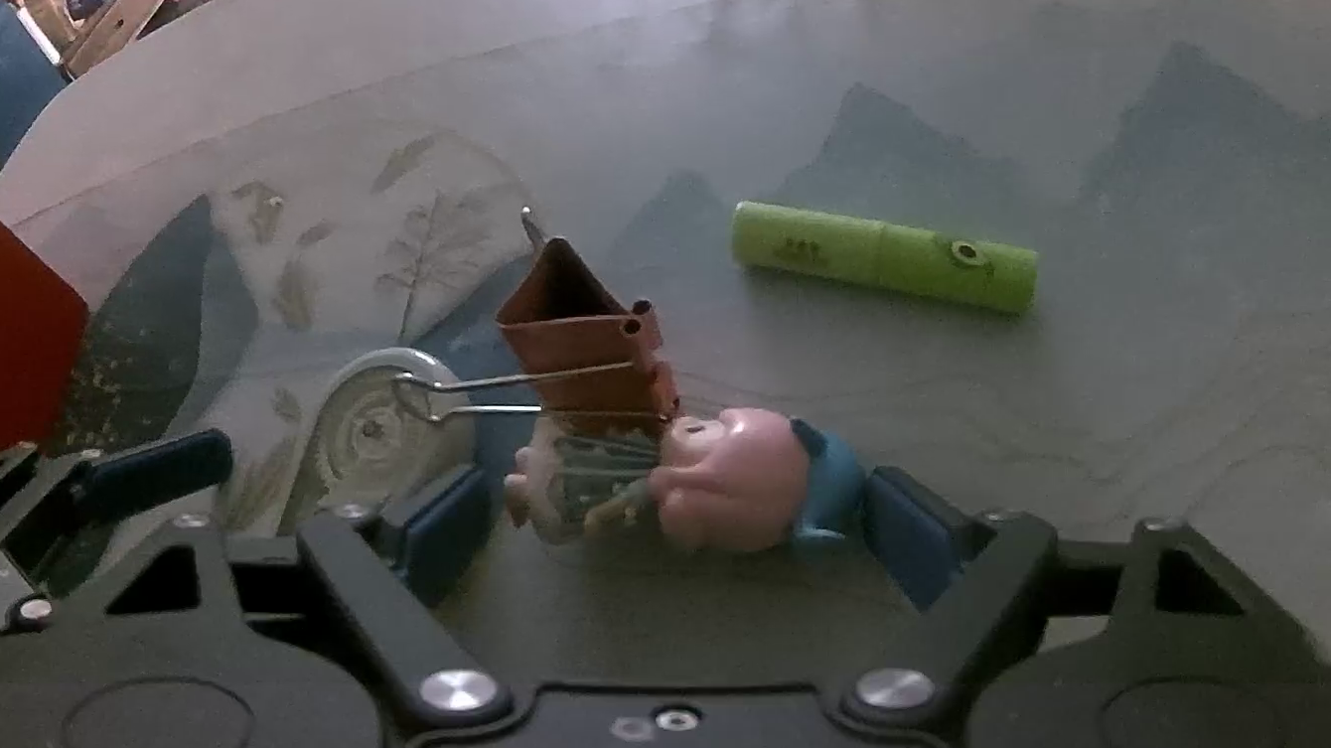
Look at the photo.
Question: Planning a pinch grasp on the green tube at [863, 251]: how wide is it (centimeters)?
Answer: around 1.6 cm

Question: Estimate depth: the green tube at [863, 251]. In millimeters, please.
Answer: around 183 mm

